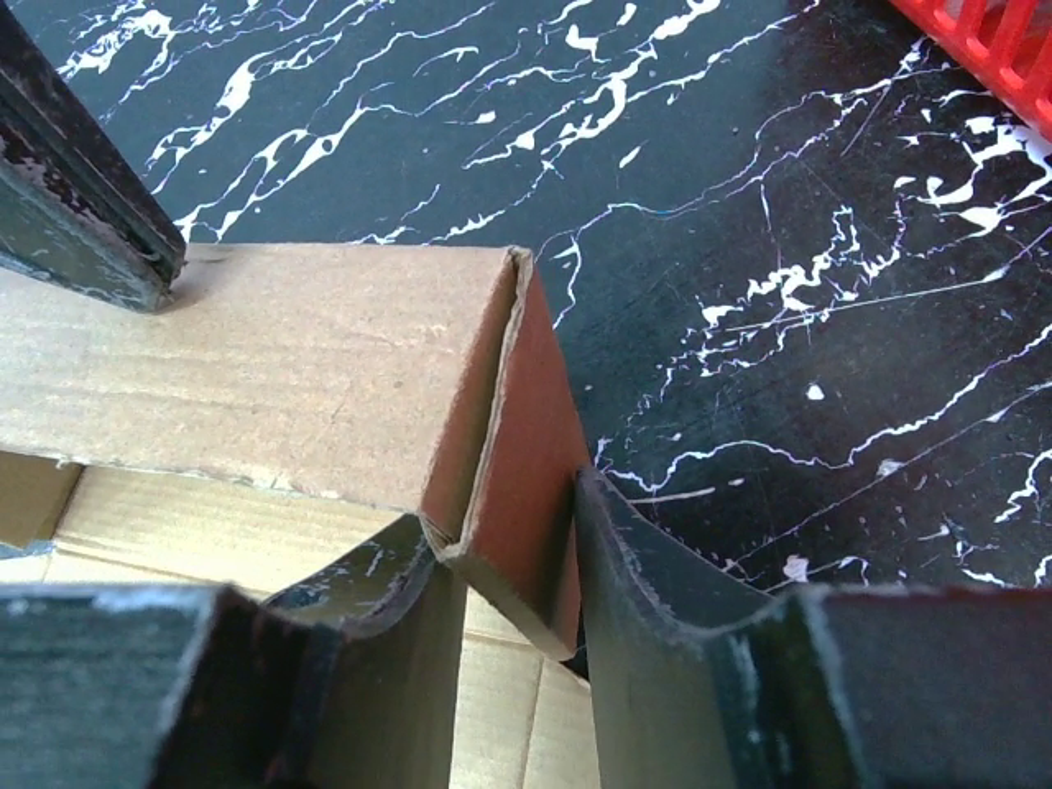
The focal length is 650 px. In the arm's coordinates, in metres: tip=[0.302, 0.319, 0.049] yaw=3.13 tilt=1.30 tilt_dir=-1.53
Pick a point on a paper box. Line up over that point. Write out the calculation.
Paper box: pixel (388, 378)
Where the gripper would land: (524, 485)
Gap right in the picture ≈ -0.007 m
Gap up in the picture ≈ -0.001 m
Picture right, in the arm's axes = (cos(yaw), sin(yaw)) = (cos(3.13), sin(3.13)) = (-1.000, 0.012)
Picture up, in the arm's axes = (-sin(yaw), cos(yaw)) = (-0.012, -1.000)
Move = gap right × picture right + gap up × picture up = -0.007 × (-1.000, 0.012) + (-0.001) × (-0.012, -1.000) = (0.007, 0.001) m
Goal = tip + move = (0.302, 0.319) + (0.007, 0.001) = (0.309, 0.320) m
Length of the move = √(0.007² + 0.001²) = 0.007 m
Lined up to begin with (within 0.02 m)? 0.007 < 0.02, so yes
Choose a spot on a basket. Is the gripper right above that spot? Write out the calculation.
Basket: pixel (998, 40)
Where the gripper would land: (524, 485)
Gap right in the picture ≈ 0.133 m
Gap up in the picture ≈ 0.118 m
Picture right, in the arm's axes = (cos(yaw), sin(yaw)) = (cos(3.13), sin(3.13)) = (-1.000, 0.012)
Picture up, in the arm's axes = (-sin(yaw), cos(yaw)) = (-0.012, -1.000)
Move = gap right × picture right + gap up × picture up = 0.133 × (-1.000, 0.012) + 0.118 × (-0.012, -1.000) = (-0.134, -0.116) m
Goal = tip + move = (0.302, 0.319) + (-0.134, -0.116) = (0.168, 0.203) m
Length of the move = √((-0.134)² + (-0.116)²) = 0.177 m
Lined up (within 0.02 m)? 0.177 ≥ 0.02, so no
